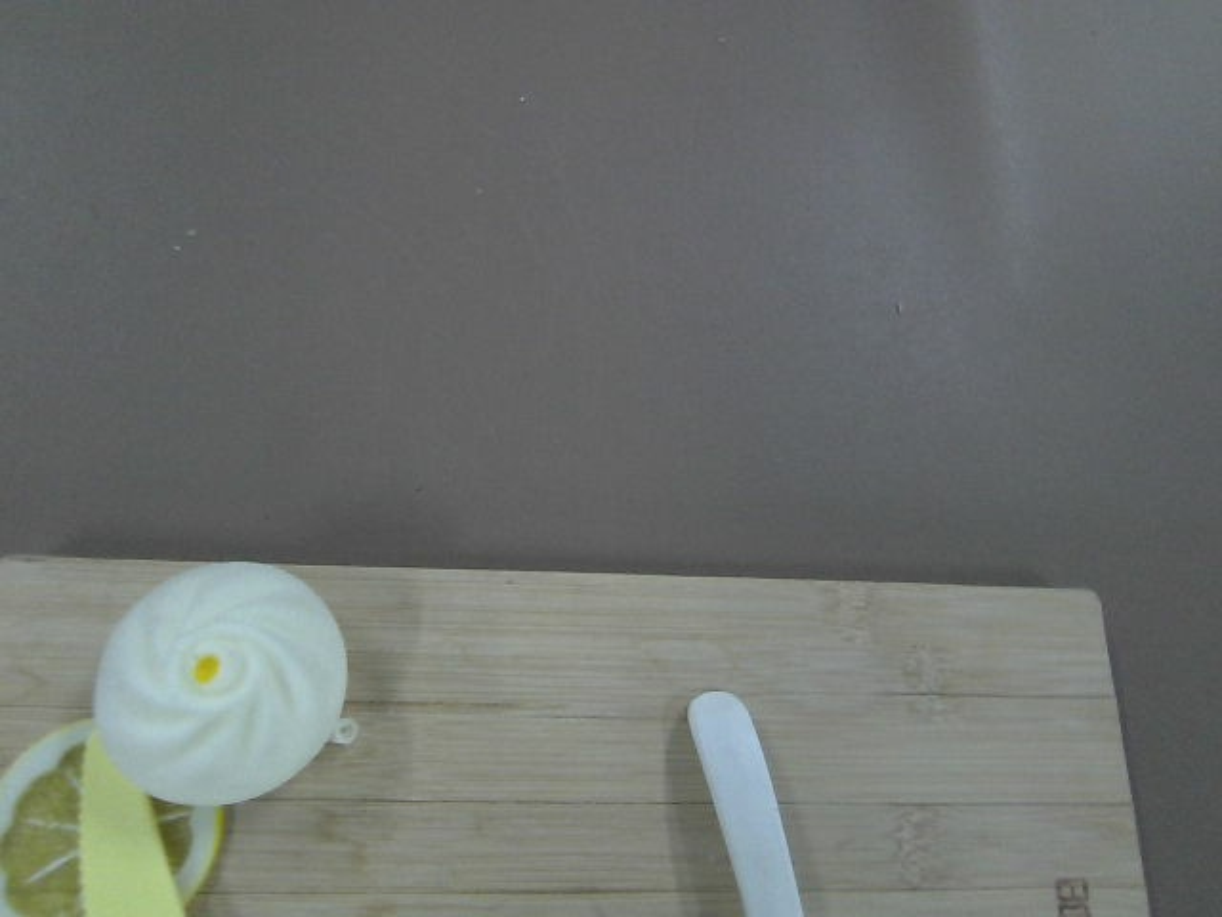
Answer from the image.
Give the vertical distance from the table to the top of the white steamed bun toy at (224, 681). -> 5.2 centimetres.
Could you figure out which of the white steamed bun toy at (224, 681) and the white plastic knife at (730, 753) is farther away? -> The white plastic knife.
